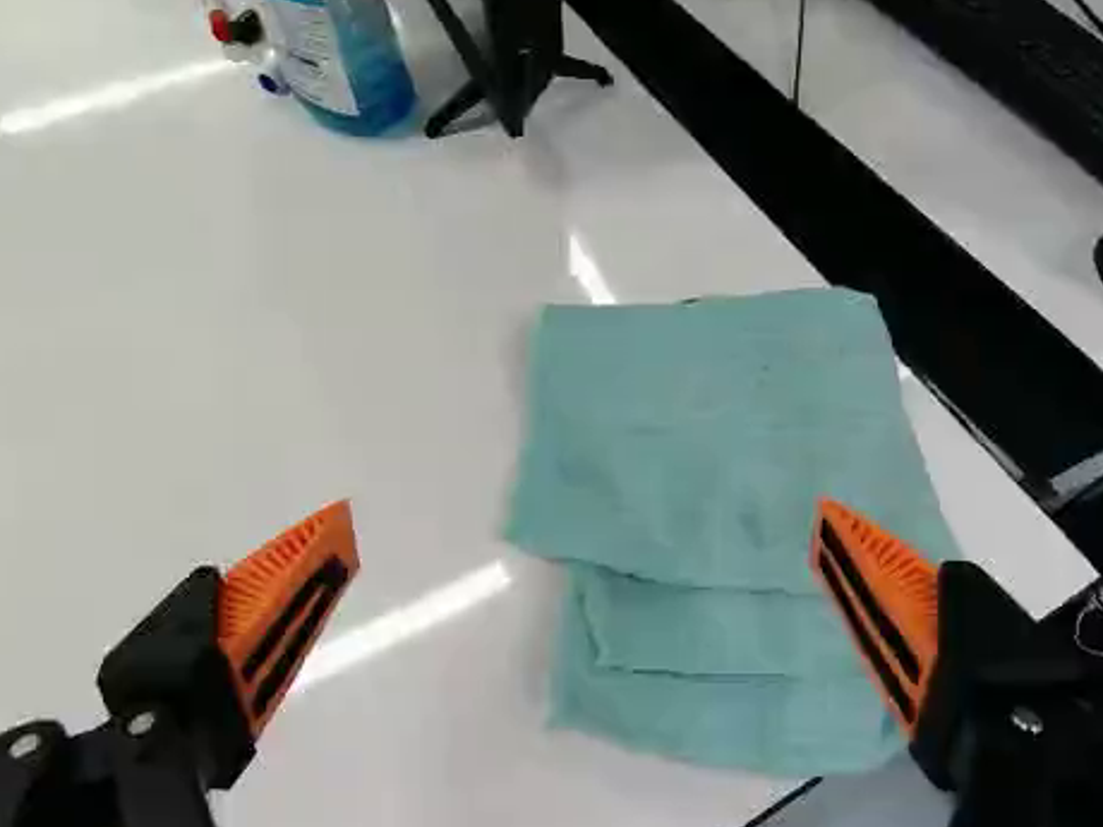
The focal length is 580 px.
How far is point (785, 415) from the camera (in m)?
0.26
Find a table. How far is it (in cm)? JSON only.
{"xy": [145, 343], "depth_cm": 32.9}
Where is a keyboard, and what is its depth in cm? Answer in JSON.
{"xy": [1010, 34], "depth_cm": 42.9}
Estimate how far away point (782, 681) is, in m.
0.22
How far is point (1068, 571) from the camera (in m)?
0.27
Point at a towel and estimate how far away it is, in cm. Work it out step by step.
Location: (710, 439)
Endpoints: (715, 299), (748, 770)
Size in the image = √((748 − 715)² + (770 − 299)²) = 472 px
Physical size ≈ 20.8 cm
Depth = focal length × physical size ÷ size in the image = 580 × 20.8 ÷ 472 = 25.6 cm
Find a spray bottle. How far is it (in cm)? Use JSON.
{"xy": [351, 34], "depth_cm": 36.2}
